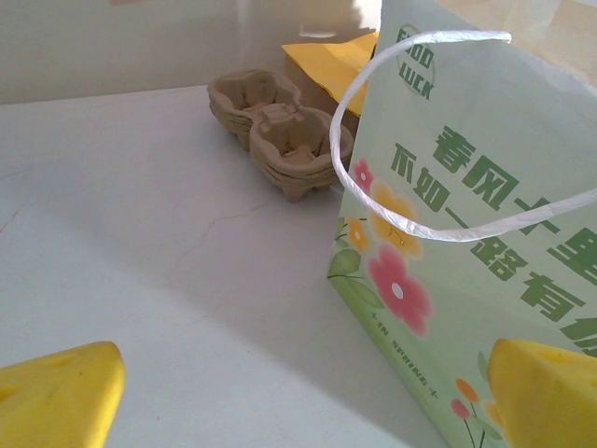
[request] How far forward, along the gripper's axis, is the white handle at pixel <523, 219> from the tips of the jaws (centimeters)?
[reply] 3.5 cm.
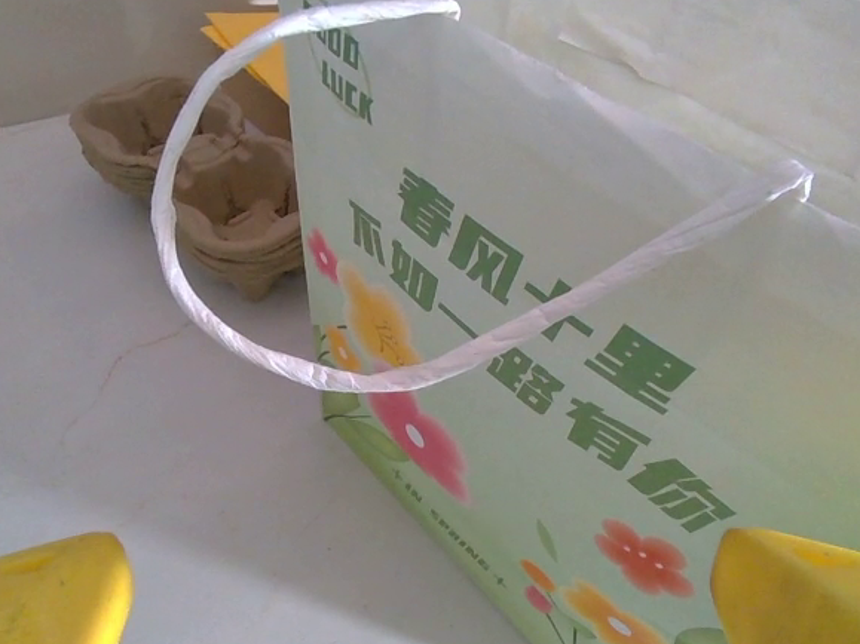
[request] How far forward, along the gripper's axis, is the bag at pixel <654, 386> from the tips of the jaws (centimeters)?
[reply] 4.1 cm.
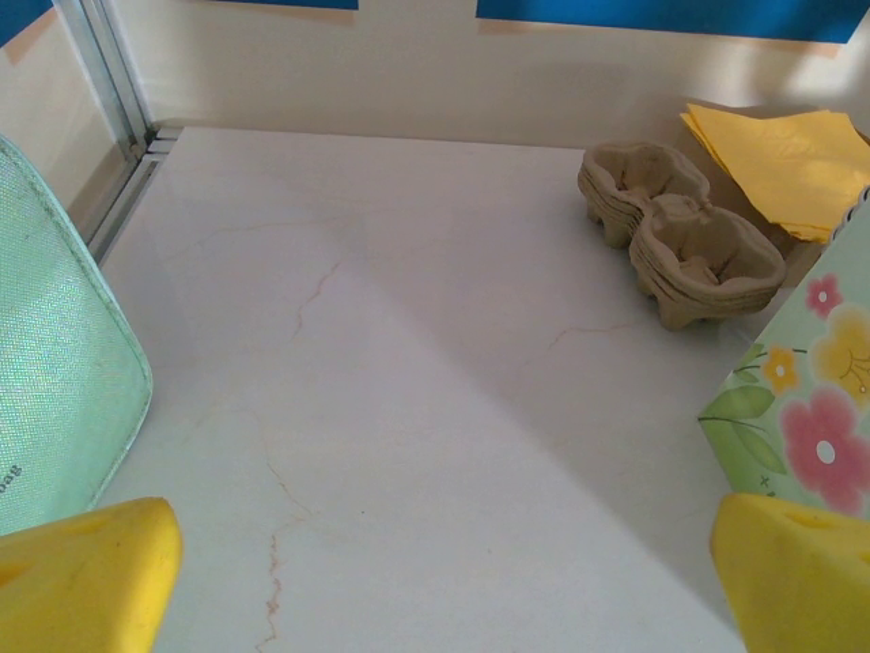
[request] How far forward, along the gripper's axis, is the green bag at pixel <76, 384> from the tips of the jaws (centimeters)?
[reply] 17.0 cm.
